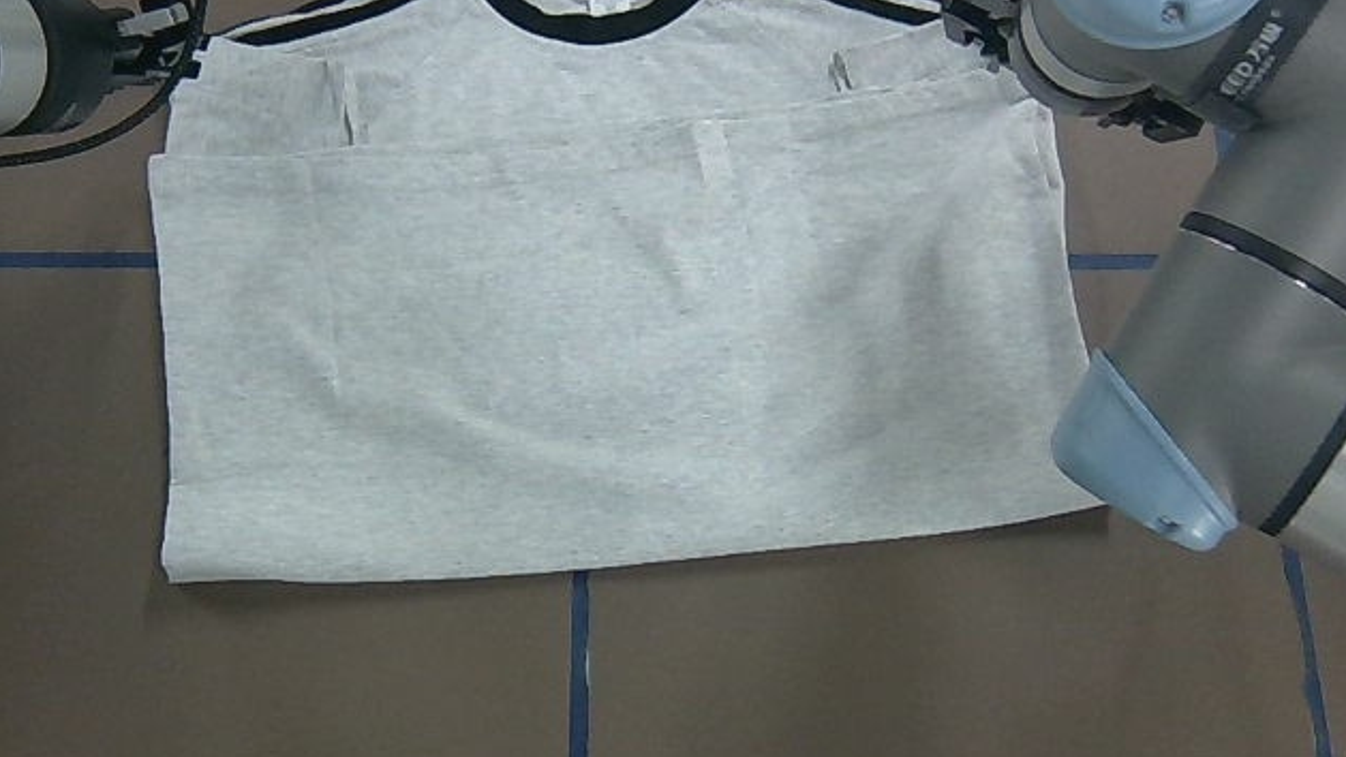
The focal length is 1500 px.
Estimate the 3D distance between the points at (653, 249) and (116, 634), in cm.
37.5
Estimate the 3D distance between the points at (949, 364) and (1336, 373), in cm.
32.2
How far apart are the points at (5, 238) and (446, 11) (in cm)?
30.5
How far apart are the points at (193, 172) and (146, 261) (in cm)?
6.1
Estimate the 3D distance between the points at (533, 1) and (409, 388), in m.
0.281
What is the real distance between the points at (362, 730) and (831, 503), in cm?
28.2
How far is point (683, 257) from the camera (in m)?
0.886
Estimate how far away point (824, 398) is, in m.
0.856
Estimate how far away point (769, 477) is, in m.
0.842
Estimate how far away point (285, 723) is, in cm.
79.7
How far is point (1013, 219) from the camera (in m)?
0.888
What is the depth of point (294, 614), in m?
0.819
